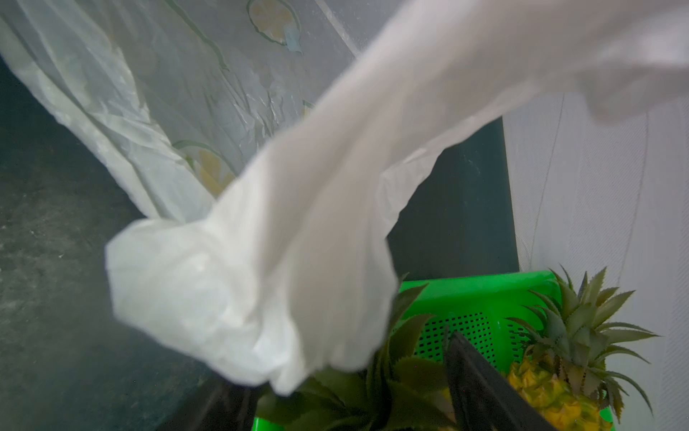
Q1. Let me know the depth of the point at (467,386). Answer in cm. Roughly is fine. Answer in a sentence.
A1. The distance from the camera to the point at (467,386) is 8 cm.

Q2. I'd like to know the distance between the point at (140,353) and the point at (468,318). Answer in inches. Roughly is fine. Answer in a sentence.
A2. The distance from the point at (140,353) to the point at (468,318) is 13 in.

